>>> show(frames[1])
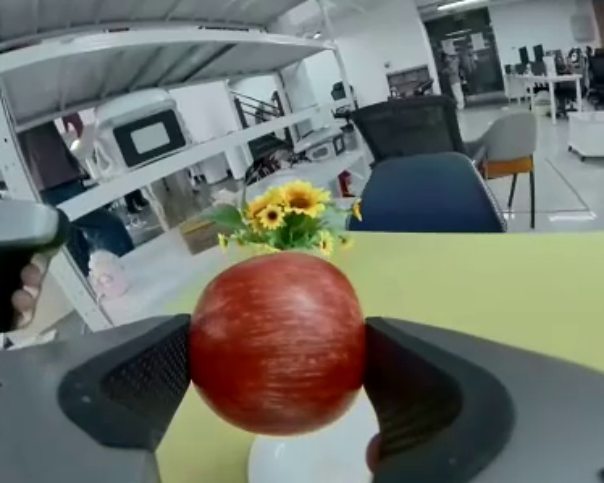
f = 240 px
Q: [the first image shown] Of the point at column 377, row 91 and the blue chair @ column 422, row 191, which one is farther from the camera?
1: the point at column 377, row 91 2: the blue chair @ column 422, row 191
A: 1
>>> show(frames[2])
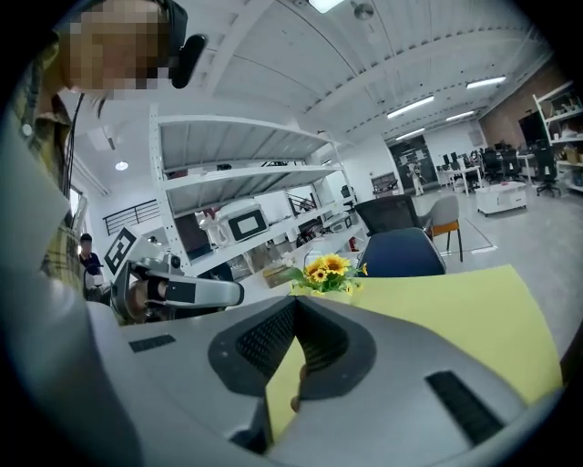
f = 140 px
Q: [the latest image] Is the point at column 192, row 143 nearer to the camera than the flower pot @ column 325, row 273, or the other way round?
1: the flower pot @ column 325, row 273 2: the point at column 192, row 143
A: 1
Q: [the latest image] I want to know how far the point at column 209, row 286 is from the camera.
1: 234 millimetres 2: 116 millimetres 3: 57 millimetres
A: 2
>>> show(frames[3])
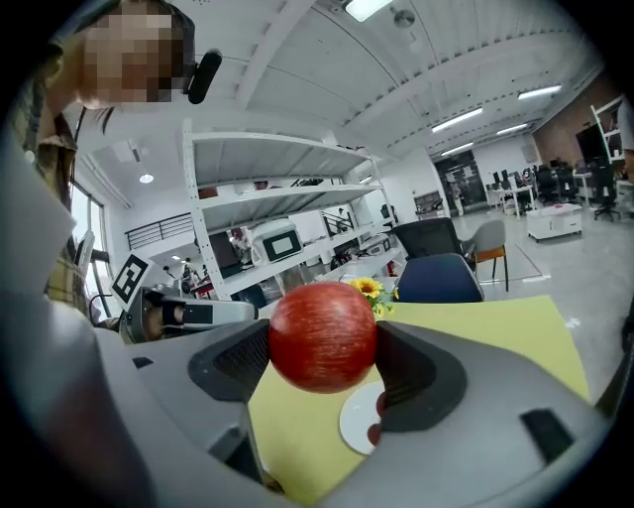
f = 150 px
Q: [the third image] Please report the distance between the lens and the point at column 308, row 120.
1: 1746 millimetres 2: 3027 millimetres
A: 1
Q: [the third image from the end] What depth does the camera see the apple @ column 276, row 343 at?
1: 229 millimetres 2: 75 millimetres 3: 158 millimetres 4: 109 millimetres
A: 2
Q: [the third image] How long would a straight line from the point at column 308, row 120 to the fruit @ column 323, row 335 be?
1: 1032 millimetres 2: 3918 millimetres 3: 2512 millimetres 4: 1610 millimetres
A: 3
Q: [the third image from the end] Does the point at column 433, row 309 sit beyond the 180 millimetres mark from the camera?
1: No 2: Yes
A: 2
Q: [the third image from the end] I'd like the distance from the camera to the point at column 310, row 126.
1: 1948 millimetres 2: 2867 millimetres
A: 1
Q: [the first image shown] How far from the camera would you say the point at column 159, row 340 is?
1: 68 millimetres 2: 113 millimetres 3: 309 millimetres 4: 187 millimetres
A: 1
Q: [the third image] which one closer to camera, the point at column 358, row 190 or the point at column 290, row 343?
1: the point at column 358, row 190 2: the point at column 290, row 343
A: 2
